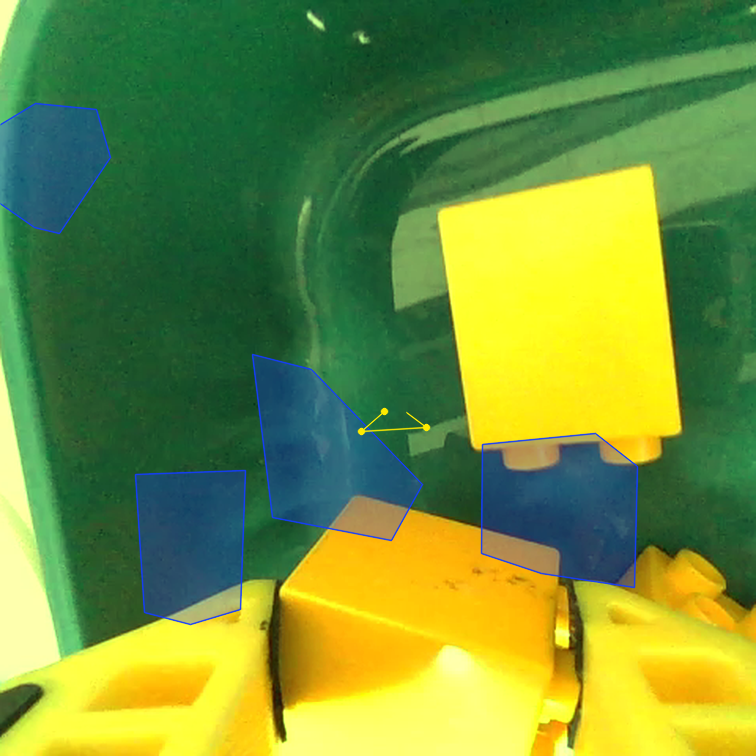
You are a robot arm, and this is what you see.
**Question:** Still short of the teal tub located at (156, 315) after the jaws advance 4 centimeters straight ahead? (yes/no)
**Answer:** No

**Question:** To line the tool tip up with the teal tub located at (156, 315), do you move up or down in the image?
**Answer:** Up

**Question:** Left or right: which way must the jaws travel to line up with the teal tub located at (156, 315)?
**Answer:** Left

